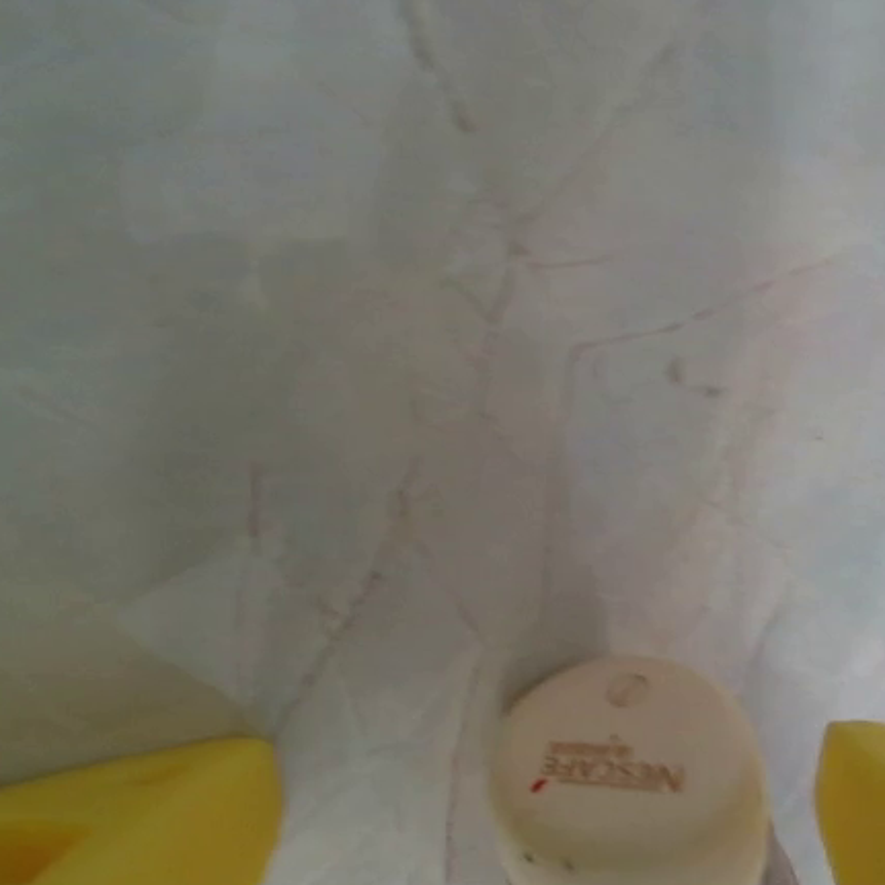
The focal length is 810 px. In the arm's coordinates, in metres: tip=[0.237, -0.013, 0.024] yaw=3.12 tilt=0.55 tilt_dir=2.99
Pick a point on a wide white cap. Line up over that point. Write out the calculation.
Wide white cap: at (629, 795)
Spot straight below the gripper: (539, 763)
Gap right in the picture ≈ 0.002 m
Gap up in the picture ≈ 0.008 m (as if seen from straight overhead; perspective puts the point's pixel below the landing spot)
Picture right, in the arm's axes = (cos(yaw), sin(yaw)) = (cos(3.12), sin(3.12)) = (-1.000, 0.022)
Picture up, in the arm's axes = (-sin(yaw), cos(yaw)) = (-0.022, -1.000)
Move = gap right × picture right + gap up × picture up = 0.002 × (-1.000, 0.022) + 0.008 × (-0.022, -1.000) = (-0.002, -0.008) m
Target = tip + move = (0.237, -0.013) + (-0.002, -0.008) = (0.235, -0.021) m
Distance to move = √((-0.002)² + (-0.008)²) = 0.008 m
Lined up before the move (within 0.02 m)? 0.008 < 0.02, so yes
